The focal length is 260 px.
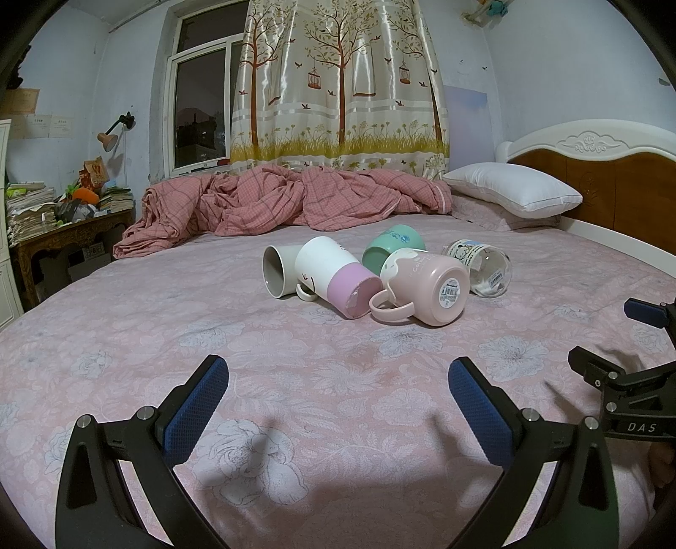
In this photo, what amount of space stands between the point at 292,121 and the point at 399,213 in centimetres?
71.5

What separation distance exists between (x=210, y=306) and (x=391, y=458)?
1.097 ft

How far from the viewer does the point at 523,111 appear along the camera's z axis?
37.68 inches

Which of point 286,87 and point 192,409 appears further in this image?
point 286,87

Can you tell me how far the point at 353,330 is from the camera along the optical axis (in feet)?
0.959

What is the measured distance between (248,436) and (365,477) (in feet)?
0.268

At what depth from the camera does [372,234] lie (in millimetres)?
817

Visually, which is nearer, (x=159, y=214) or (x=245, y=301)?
(x=245, y=301)

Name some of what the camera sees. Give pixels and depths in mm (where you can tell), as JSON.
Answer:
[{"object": "pink mug", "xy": [427, 284], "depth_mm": 262}, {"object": "white pillow", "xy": [511, 190], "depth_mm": 740}, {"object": "crumpled pink checked quilt", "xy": [274, 203], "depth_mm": 968}, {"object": "grey-white mug", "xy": [276, 271]}, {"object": "pink floral bed", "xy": [210, 346], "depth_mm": 259}, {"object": "clear glass", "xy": [482, 267]}]

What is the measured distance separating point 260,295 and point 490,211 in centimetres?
97.3

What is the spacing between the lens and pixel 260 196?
3.231 ft

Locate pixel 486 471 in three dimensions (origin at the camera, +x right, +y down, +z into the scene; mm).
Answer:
(87, 110, 102)

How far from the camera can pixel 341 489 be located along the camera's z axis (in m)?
0.109

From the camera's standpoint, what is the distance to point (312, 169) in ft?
3.561

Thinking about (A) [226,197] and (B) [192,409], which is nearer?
(B) [192,409]

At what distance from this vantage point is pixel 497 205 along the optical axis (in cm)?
89.8

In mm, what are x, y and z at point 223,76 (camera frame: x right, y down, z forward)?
(-734, -1331, 1163)

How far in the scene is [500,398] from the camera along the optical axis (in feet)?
0.231
